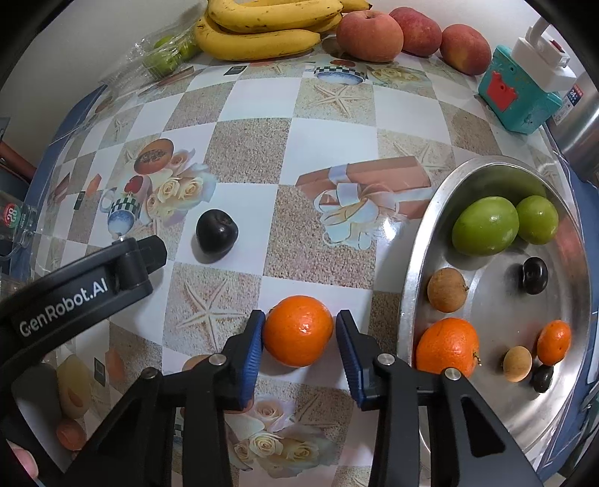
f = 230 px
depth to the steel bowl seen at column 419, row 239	9.9 cm
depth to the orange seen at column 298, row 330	9.6 cm
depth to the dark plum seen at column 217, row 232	12.5 cm
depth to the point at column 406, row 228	13.3 cm
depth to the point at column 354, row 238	13.5 cm
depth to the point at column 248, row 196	14.8 cm
